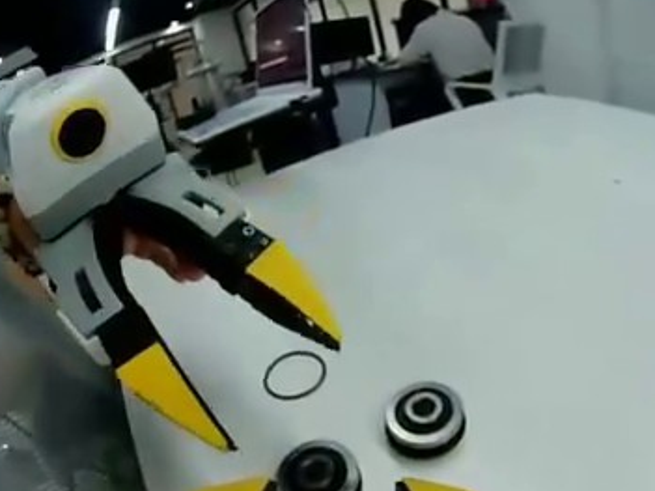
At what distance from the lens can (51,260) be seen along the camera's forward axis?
0.490 ft

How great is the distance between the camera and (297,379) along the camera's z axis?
25.2 cm

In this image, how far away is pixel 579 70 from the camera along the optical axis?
1.757 metres

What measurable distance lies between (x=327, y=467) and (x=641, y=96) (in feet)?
4.142

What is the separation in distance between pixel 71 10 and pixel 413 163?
4579 mm

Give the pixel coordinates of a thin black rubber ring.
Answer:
[295, 374]

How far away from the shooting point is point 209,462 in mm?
204

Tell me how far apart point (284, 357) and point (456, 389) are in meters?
0.123

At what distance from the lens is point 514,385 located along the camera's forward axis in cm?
20.7

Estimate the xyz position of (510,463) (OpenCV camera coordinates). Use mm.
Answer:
(94, 110, 164)

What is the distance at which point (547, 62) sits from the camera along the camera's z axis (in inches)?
71.27

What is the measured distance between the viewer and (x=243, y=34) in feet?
16.203

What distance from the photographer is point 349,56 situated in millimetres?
2637

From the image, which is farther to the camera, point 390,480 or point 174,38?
point 174,38

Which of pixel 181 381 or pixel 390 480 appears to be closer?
pixel 181 381

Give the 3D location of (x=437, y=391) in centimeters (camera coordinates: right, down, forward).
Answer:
(5.9, 7.8, 19.6)

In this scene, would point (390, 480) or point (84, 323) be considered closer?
point (84, 323)

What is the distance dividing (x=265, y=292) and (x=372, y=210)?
0.324 m
